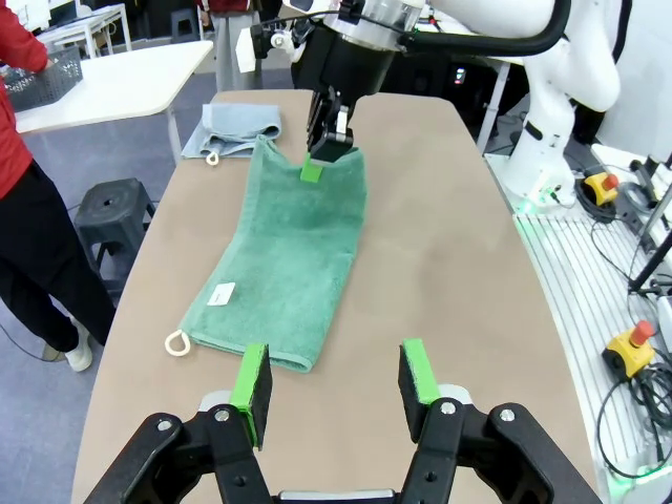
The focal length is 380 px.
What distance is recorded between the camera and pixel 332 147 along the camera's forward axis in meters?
0.363

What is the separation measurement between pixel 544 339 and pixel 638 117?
8.777 ft

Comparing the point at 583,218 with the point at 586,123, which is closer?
the point at 583,218

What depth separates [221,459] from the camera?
0.080 m

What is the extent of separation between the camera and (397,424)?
37.8cm

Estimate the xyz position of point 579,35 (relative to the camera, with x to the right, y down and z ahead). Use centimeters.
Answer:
(46.0, -42.0, 51.8)

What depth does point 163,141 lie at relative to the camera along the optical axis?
2.335m

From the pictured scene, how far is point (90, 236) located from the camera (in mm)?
1238

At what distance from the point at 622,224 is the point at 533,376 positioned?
75.6 centimetres

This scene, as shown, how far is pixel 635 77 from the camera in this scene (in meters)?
1.868

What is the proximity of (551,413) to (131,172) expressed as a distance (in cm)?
240.5

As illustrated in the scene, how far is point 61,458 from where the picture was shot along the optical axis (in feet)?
3.312

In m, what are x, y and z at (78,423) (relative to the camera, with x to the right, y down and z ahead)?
(-0.970, 0.624, 1.113)

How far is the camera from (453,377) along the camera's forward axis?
417mm

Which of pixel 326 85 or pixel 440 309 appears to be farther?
pixel 440 309

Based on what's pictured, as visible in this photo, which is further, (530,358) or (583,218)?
(583,218)

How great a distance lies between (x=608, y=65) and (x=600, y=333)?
531 millimetres
